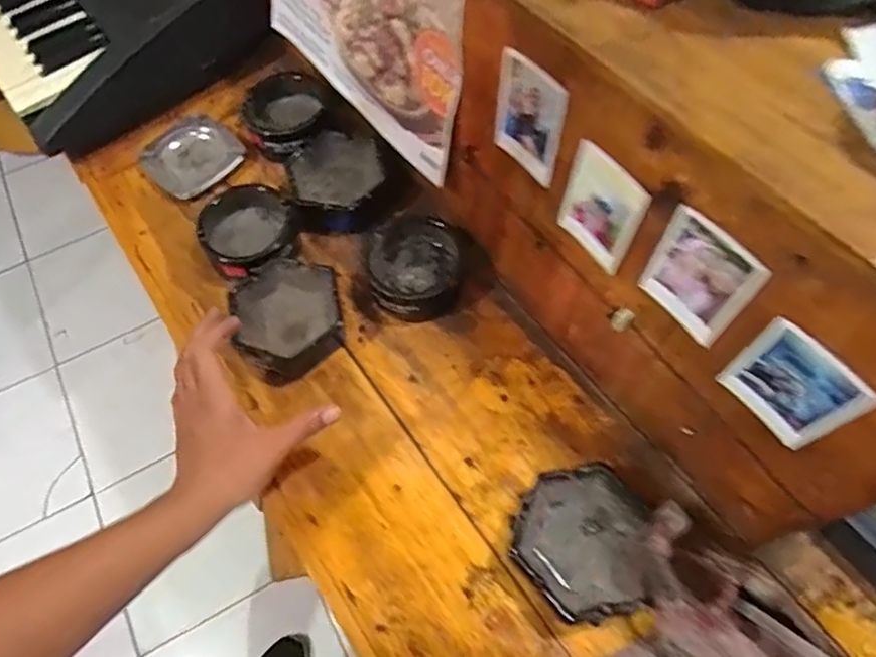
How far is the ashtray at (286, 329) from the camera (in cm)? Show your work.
Edges: (281, 258), (280, 385)
True size: about 13.1 cm
Apparent size = sqrt((281 - 280)^2 + (385 - 258)^2) = 127 px
Focal length: about 600 px
Depth = focal length * true size / apparent size = 600 * 13.1 / 127 = 61.9 cm
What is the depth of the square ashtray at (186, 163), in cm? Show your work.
Edges: (155, 184), (229, 129)
True size: about 11.4 cm
Apparent size = sqrt((229 - 155)^2 + (184 - 129)^2) = 92 px
Depth = focal length * true size / apparent size = 600 * 11.4 / 92 = 74.3 cm
